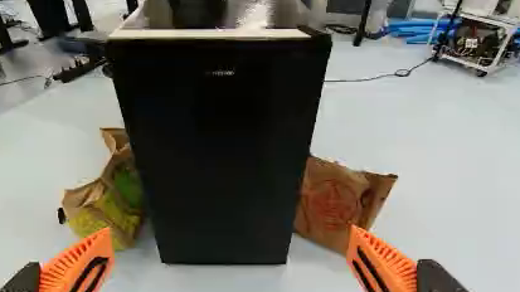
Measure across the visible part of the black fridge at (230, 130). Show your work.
True size ≈ 44.2 cm
Endpoints: (127, 130), (312, 130)
Size in pixels = 312 − 127 = 185 px
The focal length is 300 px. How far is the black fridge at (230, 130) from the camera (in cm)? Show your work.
Distance = focal length × true size ÷ size in pixels = 300 × 44.2 ÷ 185 = 71.7 cm
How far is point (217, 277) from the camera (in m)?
1.061
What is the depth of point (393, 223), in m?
1.233
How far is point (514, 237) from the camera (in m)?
1.184
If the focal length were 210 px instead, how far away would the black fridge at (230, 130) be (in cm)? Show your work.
Distance = focal length × true size ÷ size in pixels = 210 × 44.2 ÷ 185 = 50.2 cm
